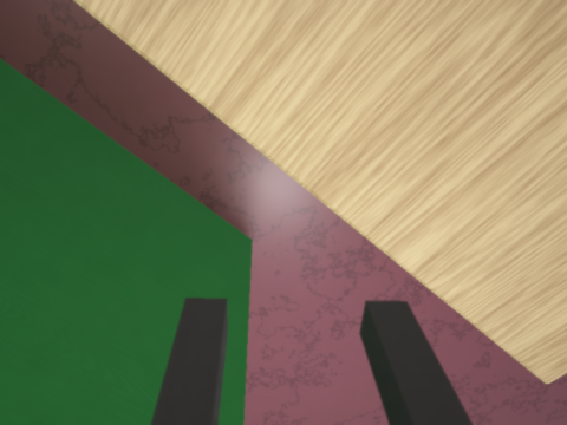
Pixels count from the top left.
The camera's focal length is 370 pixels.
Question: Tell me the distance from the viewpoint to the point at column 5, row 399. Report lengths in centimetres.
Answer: 33.2cm

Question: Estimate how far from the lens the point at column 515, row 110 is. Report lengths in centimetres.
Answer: 17.7cm

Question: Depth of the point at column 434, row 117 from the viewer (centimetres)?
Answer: 17.6cm

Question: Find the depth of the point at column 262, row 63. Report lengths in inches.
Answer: 6.3in

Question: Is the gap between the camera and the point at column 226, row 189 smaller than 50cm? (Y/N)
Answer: N

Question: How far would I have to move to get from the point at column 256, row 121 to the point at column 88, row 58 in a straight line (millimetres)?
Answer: 755mm

